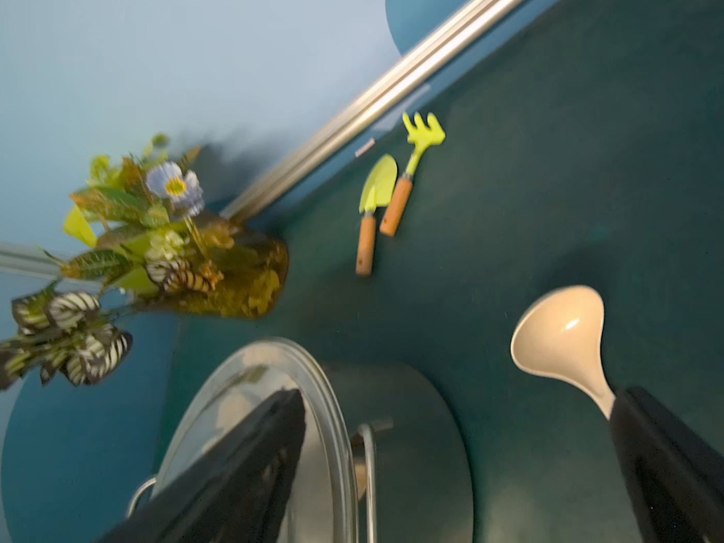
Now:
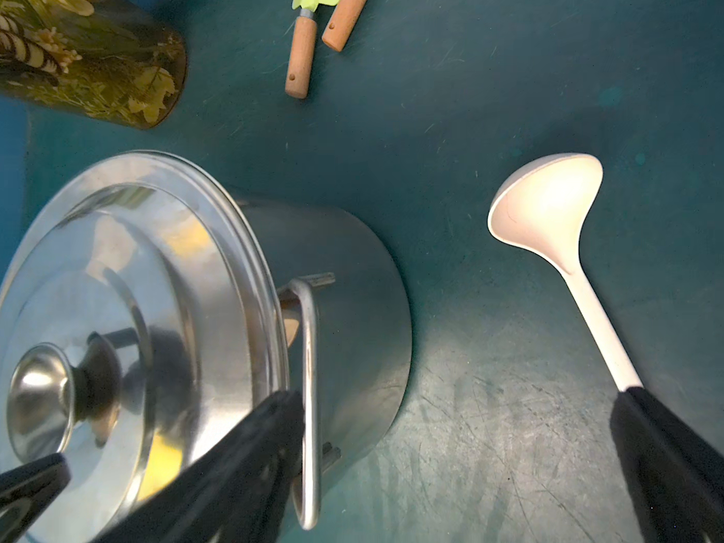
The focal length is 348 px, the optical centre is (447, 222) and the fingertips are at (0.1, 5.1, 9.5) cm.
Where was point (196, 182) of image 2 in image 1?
[296, 357]
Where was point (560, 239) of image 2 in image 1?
[584, 364]
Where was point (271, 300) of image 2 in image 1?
[345, 444]
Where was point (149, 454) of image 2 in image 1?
out of view
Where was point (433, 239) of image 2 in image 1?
[478, 381]
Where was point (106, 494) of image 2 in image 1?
out of view
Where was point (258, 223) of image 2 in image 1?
[338, 383]
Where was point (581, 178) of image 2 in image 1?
[584, 305]
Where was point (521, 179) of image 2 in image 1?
[531, 312]
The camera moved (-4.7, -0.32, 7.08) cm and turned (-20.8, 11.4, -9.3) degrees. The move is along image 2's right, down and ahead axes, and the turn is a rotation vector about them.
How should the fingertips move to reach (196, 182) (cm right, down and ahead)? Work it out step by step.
Match in image 1: (296, 357)
Lens distortion: small, but non-square pixels can throw off triangulation
Depth ≈ 19.8 cm
Right of the camera ≈ -14.4 cm
Down from the camera ≈ -2.1 cm
Offset = (right, down, depth) - fingertips = (-14.4, -2.1, 19.8) - (0.1, 5.1, 9.5) = (-14.5, -7.2, 10.3) cm
Between the fingers? no
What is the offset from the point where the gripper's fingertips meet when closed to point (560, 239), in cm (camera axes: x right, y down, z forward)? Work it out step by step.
Match in image 1: (584, 364)
Lens distortion: small
With the camera's turn undone = (584, 364) rotated by (20.8, -11.4, 9.3) degrees = (489, 239)
Disparity in x = 489 - 560 = -71 px
Pixels from centre = 489 - 447 = 42 px
Depth = (focal length · move right - pixels from centre · move ahead) / disparity = (348 · (-4.7) - 42 · 7.08) / (-71) = (-1635.6 - 297.36) / (-71) = -1932.96 / (-71) = 27.2 cm
Right of the camera = (x - centre x) · depth / focal length = (560 - 447) · 27.2 / 348 = 8.8 cm
Down from the camera = (y - centre y) · depth / focal length = (239 - 222) · 27.2 / 348 = 1.3 cm
Offset = (right, down, depth) - fingertips = (8.8, 1.3, 27.2) - (0.1, 5.1, 9.5) = (8.7, -3.8, 17.7) cm
Between the fingers? no
